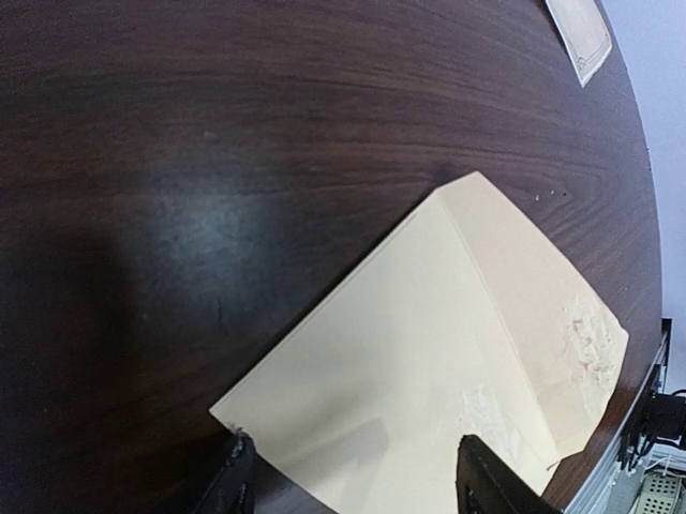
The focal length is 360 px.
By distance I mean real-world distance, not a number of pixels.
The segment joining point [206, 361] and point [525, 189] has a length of one hundred seventy-three millimetres.
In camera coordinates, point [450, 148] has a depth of one hundred forty-four millimetres.
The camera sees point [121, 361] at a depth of seventy-eight millimetres.
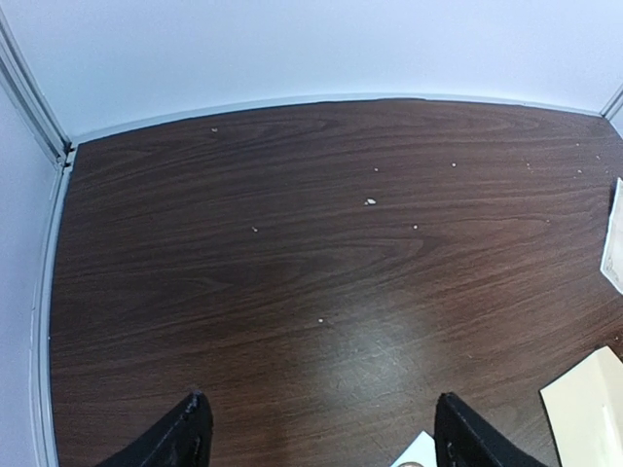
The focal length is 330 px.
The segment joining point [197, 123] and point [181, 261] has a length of one hundred ninety-seven millimetres.
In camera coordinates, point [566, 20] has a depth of three hundred sixty-three millimetres.
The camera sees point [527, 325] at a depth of two hundred ninety-nine millimetres.
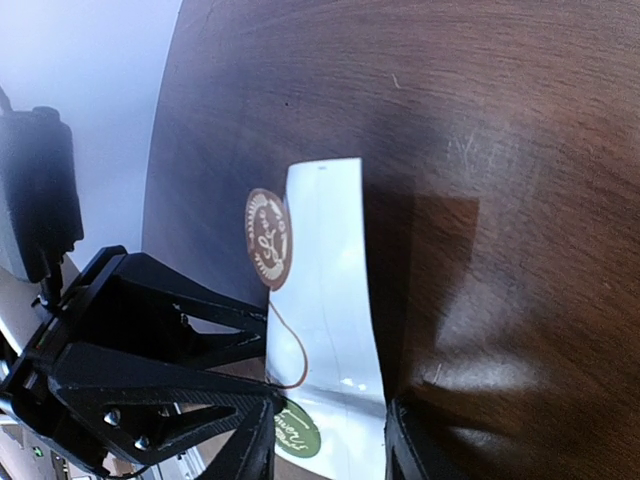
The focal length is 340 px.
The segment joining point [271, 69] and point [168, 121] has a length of two hundred twenty-three millimetres.
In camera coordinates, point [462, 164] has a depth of seventy-nine millimetres.
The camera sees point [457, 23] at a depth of seventy-five millimetres.
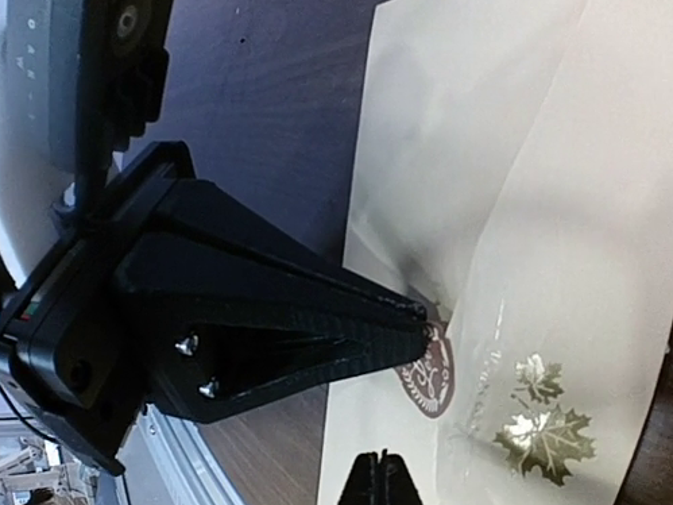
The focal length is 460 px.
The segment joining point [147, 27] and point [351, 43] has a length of ninety-five millimetres.
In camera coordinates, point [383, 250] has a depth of one hundred forty-five millimetres.
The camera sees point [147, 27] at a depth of eighty-four millimetres.
